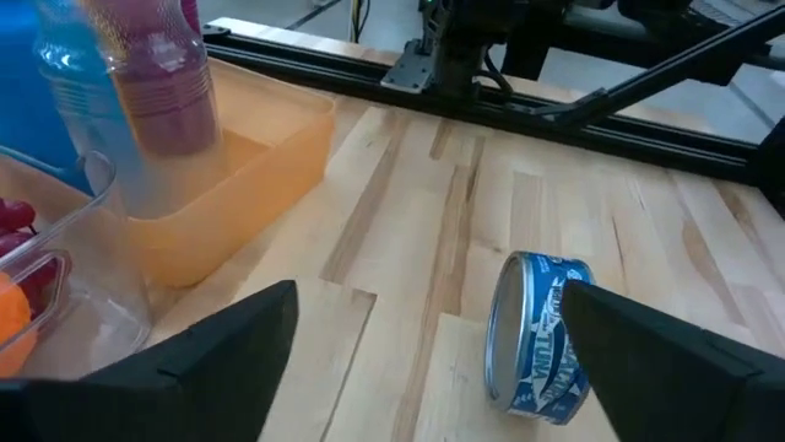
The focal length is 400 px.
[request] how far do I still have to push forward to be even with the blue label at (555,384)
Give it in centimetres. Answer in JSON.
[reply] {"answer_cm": 4.1}
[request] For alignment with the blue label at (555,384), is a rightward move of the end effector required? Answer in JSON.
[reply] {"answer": true}
